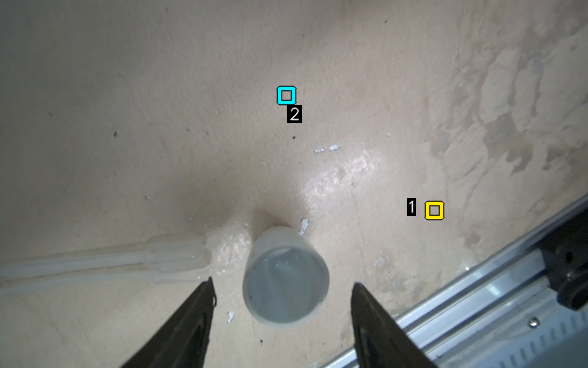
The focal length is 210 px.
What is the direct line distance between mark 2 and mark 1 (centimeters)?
Approximately 13.1 cm
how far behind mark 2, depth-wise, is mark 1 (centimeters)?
Approximately 3.0 cm
